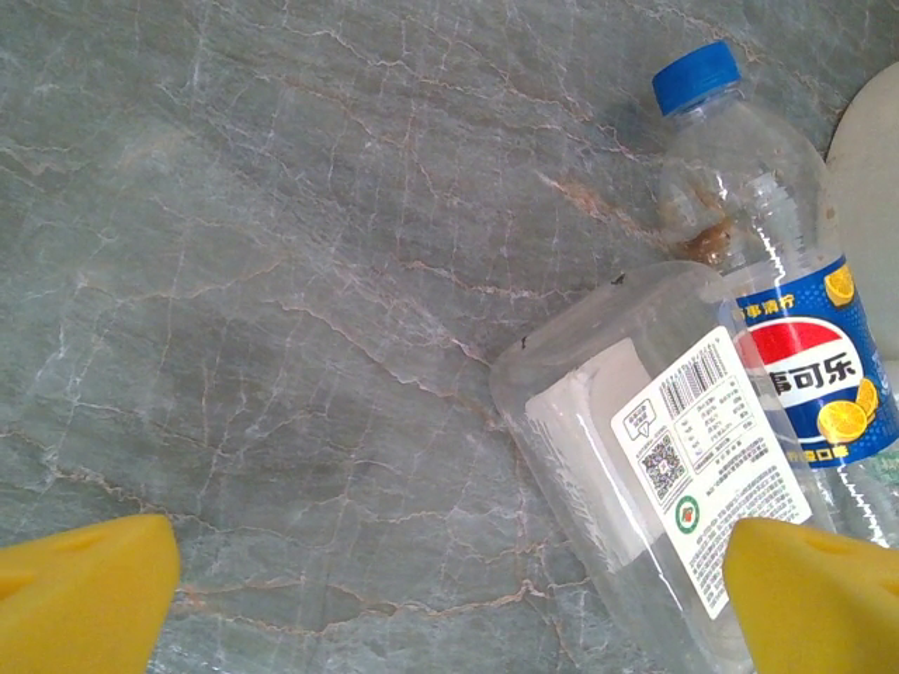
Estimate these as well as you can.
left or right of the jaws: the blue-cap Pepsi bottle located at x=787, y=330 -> Right.
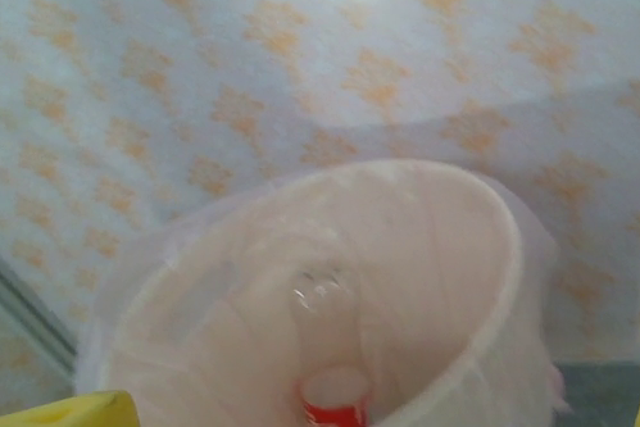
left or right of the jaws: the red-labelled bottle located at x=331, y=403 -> Left.
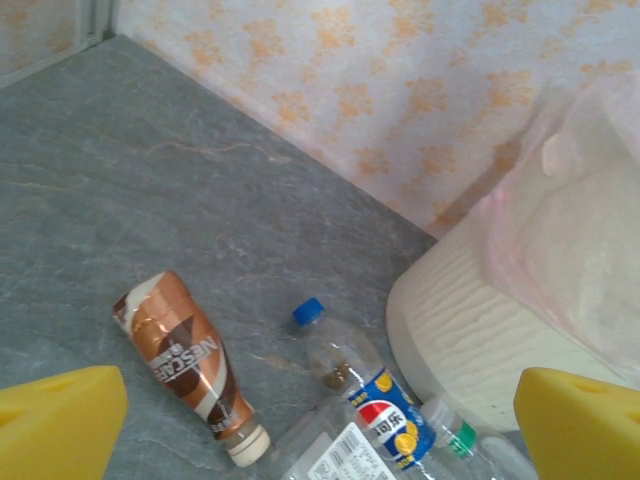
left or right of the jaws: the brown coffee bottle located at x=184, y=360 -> Left.
